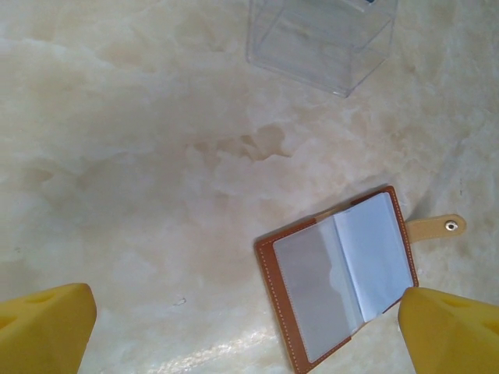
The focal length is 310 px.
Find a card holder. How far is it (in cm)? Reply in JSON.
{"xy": [337, 268], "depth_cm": 24.7}
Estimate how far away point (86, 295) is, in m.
0.091
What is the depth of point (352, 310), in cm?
25.1
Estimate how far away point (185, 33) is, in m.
0.214
